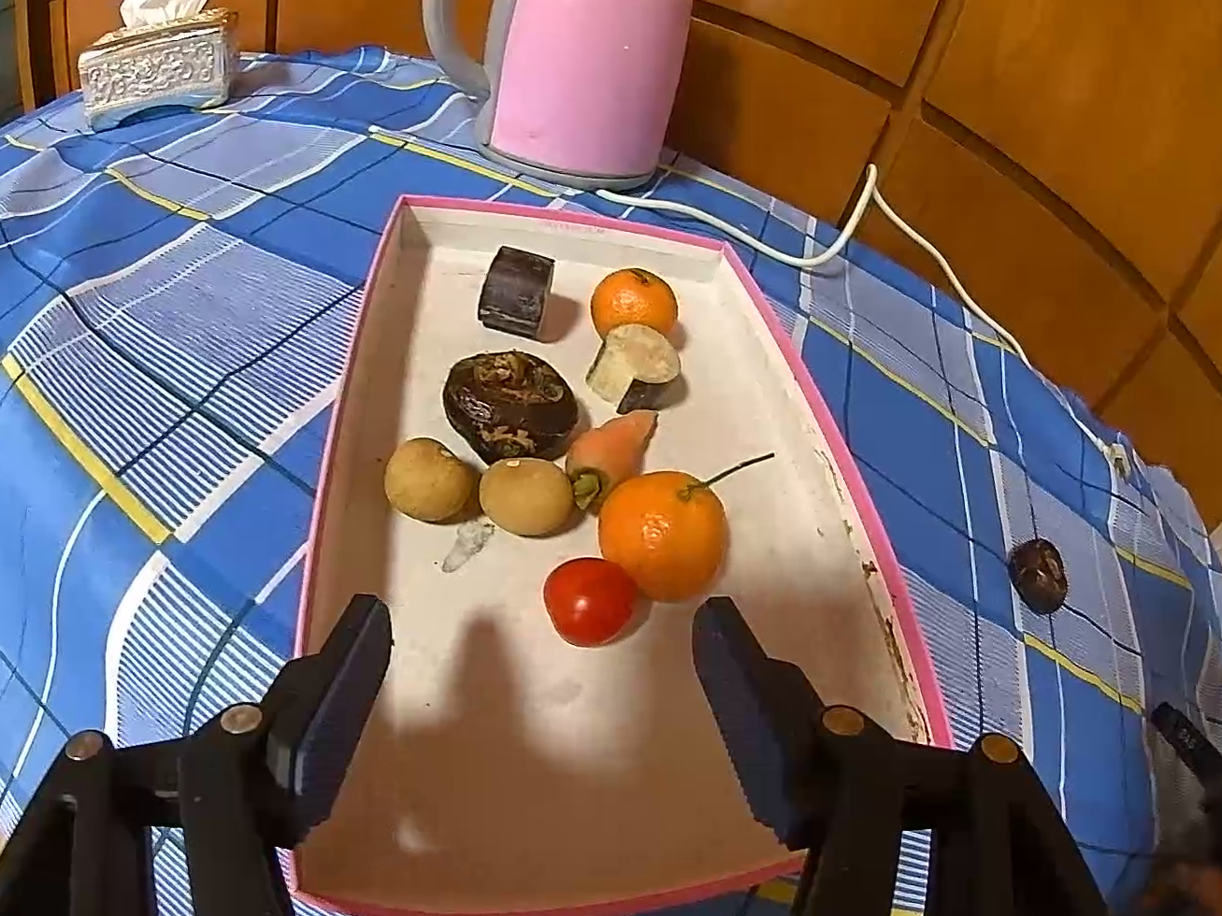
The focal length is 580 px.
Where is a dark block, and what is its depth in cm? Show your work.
Pixel: (517, 289)
Edges: (505, 332), (525, 250)
Span in the image = √((525 - 505)² + (332 - 250)²) = 84 px
Actual span ≈ 3.7 cm
Depth = focal length × actual span / span in the image = 580 × 3.7 / 84 = 25.5 cm
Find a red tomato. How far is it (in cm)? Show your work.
Pixel: (592, 602)
Edges: (557, 568), (622, 633)
Span in the image = √((622 - 557)² + (633 - 568)²) = 92 px
Actual span ≈ 2.6 cm
Depth = focal length × actual span / span in the image = 580 × 2.6 / 92 = 16.4 cm
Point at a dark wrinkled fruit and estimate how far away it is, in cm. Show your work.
Pixel: (512, 406)
Edges: (445, 412), (576, 400)
Span in the image = √((576 - 445)² + (412 - 400)²) = 132 px
Actual span ≈ 4.7 cm
Depth = focal length × actual span / span in the image = 580 × 4.7 / 132 = 20.7 cm
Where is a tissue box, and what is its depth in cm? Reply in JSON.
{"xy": [162, 63], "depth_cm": 38.0}
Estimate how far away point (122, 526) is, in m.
0.16
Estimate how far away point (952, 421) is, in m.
0.31
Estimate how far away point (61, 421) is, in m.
0.17
